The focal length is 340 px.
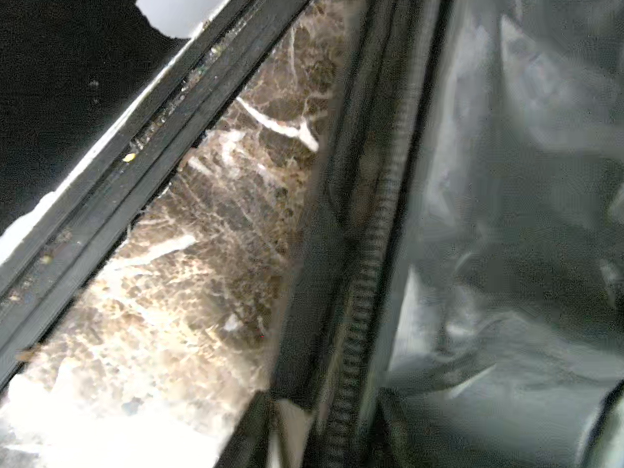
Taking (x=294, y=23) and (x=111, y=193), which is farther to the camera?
(x=294, y=23)

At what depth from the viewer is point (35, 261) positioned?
0.16m

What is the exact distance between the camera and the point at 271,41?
19.5 cm

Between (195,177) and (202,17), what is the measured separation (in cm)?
8.9

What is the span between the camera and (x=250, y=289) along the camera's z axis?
177 mm

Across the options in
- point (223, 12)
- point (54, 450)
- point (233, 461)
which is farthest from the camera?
point (223, 12)

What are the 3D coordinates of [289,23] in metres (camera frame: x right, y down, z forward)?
(-0.014, -0.120, 0.199)

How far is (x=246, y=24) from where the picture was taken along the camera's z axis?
0.19 meters

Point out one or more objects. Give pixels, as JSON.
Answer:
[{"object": "zippers", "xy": [368, 255]}]

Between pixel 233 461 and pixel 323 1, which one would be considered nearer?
pixel 233 461

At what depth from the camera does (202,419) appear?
0.17m

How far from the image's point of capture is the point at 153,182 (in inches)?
6.88

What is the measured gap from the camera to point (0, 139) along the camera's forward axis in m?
0.15

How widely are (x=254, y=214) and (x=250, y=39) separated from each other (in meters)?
0.10

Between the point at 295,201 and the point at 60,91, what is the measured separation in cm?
12.4

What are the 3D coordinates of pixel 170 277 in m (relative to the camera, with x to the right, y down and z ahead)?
(-0.070, 0.020, 0.171)

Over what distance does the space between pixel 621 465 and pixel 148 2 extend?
0.33 metres

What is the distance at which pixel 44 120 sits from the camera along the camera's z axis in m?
0.16
